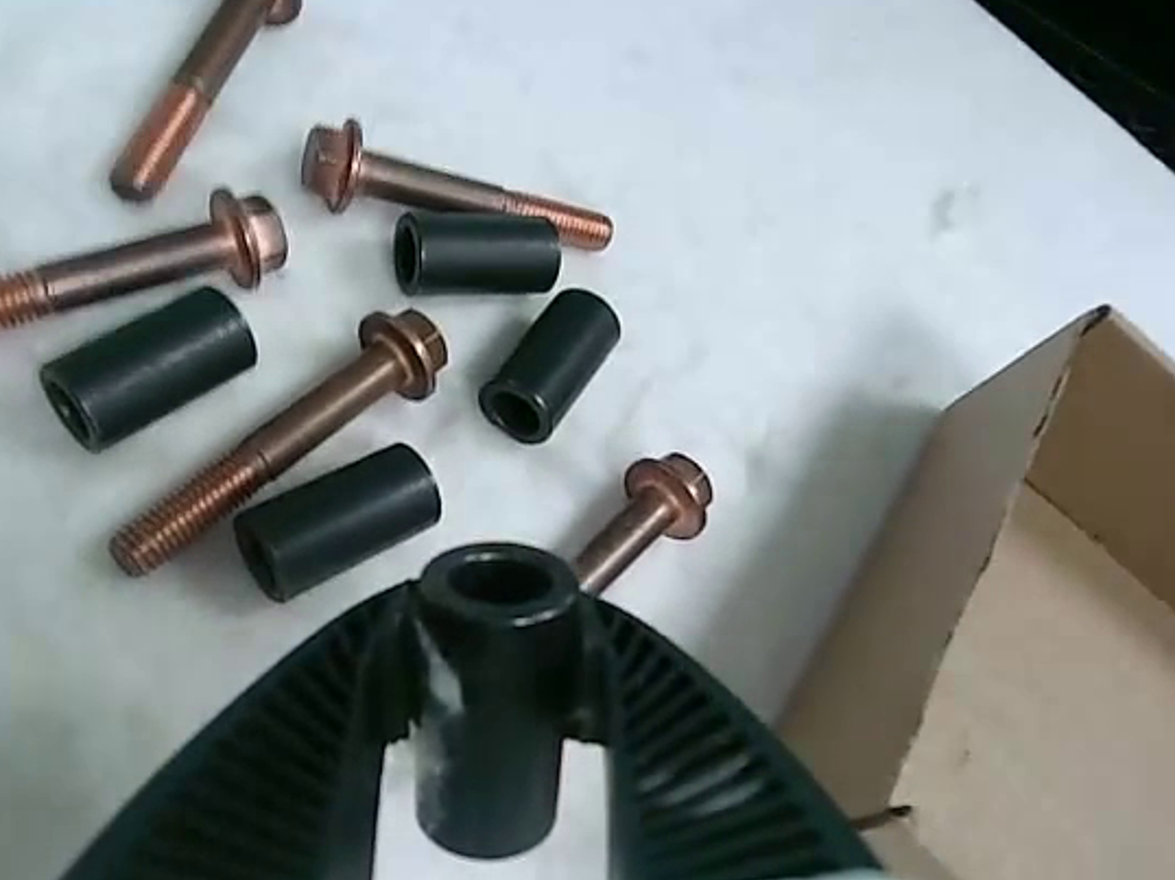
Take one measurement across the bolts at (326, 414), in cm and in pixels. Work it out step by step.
True span ≈ 7.5 cm
Edge pixels: (138, 575), (433, 325)
Span in the image = √((433 - 138)² + (575 - 325)²) = 387 px
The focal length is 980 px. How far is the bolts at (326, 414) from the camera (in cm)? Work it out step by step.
Depth = focal length × true span / span in the image = 980 × 7.5 / 387 = 19.0 cm
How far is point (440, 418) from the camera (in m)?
0.22
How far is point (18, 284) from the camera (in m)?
0.18
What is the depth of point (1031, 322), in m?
0.32
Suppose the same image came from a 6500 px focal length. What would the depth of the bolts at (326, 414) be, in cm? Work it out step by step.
Depth = focal length × true span / span in the image = 6500 × 7.5 / 387 = 126.0 cm
